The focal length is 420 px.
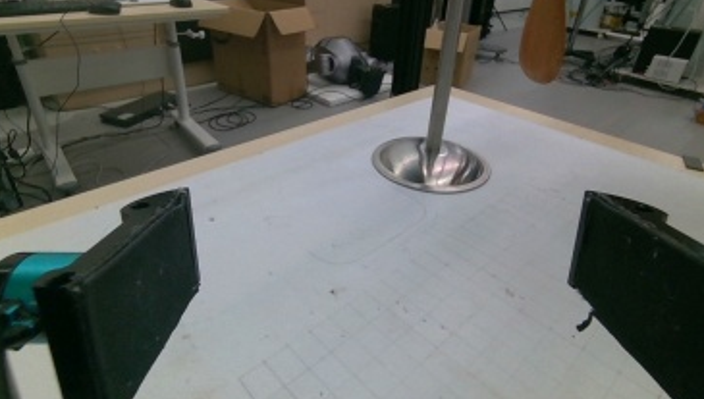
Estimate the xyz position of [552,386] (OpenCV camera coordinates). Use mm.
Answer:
(133, 124, 283)

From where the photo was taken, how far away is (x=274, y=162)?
52.8 cm

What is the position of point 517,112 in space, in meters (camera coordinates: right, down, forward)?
(0.289, -0.152, 0.732)

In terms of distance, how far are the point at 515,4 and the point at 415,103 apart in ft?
15.538

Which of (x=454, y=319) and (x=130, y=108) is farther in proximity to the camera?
(x=130, y=108)

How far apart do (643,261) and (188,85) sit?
285.4cm

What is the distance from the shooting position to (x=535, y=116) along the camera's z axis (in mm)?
725

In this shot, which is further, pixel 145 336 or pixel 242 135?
pixel 242 135

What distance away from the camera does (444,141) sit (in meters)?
0.585

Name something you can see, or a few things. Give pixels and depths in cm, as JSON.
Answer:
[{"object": "stand", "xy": [431, 162], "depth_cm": 53.0}, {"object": "utensil", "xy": [544, 14], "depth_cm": 41.7}]

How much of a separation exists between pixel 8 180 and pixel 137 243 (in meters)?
1.779

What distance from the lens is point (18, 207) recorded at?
1460mm

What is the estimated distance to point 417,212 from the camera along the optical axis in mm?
449

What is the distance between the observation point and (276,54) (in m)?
2.307

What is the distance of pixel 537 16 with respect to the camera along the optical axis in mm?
425

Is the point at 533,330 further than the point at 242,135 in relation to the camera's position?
No

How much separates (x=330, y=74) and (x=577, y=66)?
2322mm

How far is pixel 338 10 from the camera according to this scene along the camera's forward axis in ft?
10.546
